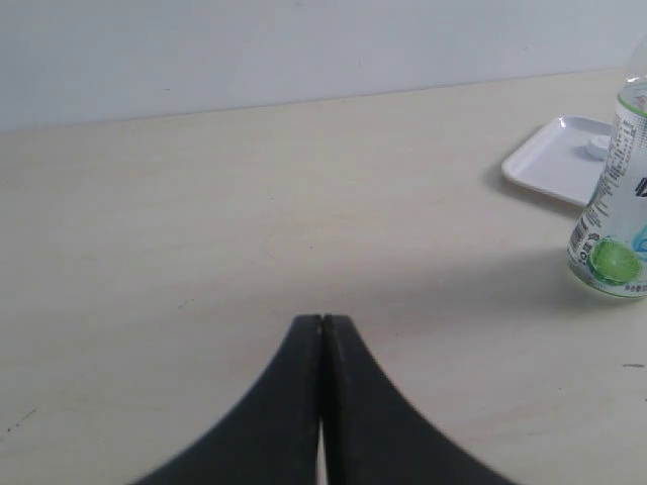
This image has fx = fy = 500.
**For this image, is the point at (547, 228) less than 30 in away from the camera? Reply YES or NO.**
YES

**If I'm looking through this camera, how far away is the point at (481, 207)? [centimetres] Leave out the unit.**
45.5

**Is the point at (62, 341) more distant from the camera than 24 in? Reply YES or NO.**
NO

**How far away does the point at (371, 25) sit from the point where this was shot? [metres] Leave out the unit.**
0.600

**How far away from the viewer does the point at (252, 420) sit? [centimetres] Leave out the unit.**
7.1

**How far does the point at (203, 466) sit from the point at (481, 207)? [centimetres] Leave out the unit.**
42.7

